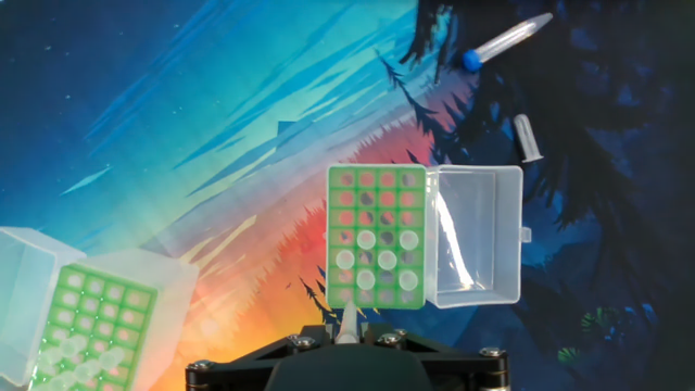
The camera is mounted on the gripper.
[request] Which lies at the greater depth: the surface at 14,78 or the surface at 431,203?
[reply] surface at 14,78
[request] How far away does the surface at 531,24 sit from the point where this was shot? Answer in mm.
[reply] 544
[request] Give an estimate of the distance between the surface at 302,63 and the surface at 531,24. Answer in mm.
[reply] 257
[request] How far off is the surface at 302,63 from whoever took this picture? Answer in mm.
[reply] 553
[request] Distance of the surface at 224,239 from the lens? Answer in mm.
[reply] 563
[request] Tell me the distance between the camera and the surface at 565,330. Answer in mm.
[reply] 566
